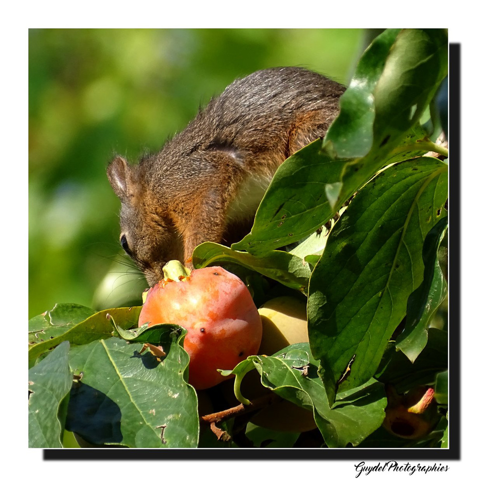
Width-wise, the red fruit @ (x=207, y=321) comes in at sixty millimetres.
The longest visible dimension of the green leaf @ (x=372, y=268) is one hundred forty-five millimetres.
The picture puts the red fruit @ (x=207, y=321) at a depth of five hundred nineteen millimetres.
